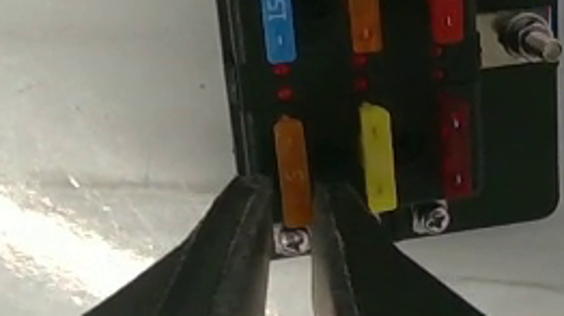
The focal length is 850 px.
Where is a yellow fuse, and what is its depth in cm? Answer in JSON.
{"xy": [377, 149], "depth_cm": 16.0}
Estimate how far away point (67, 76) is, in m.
0.170
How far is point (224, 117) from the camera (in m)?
0.176
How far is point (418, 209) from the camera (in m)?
0.174
